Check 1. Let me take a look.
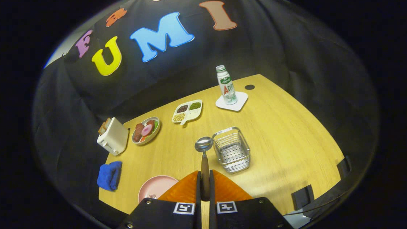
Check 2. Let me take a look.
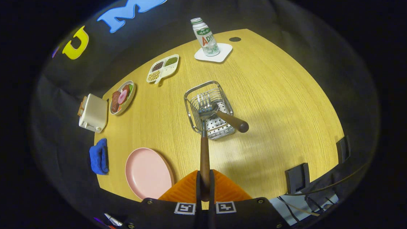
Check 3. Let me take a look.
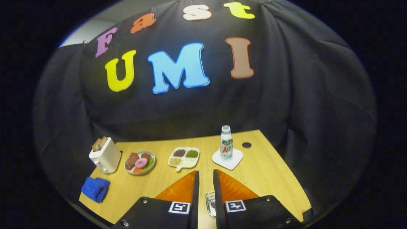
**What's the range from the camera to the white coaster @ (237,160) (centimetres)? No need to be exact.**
49

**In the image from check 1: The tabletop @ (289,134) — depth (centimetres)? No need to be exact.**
28

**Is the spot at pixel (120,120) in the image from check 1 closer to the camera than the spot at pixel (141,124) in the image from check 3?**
no

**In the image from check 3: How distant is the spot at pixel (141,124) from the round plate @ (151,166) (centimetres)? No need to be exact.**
39

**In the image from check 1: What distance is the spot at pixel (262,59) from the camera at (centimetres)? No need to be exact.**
60

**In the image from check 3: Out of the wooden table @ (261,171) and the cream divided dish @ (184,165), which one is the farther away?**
cream divided dish

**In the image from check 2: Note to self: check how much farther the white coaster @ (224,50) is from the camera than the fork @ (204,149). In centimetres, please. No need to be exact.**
22

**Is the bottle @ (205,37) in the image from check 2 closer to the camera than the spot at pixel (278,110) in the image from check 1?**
yes

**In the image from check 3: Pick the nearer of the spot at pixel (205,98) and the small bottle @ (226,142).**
small bottle @ (226,142)

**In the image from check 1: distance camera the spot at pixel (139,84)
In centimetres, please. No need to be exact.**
70

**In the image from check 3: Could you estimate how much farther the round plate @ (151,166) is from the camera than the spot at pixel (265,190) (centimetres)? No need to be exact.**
19

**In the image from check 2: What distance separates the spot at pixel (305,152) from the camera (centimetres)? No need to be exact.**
17

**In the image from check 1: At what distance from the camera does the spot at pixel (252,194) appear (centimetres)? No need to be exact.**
19

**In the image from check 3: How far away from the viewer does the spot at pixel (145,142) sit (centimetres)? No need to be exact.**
75

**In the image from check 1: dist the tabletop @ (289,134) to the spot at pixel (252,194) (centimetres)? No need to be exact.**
22

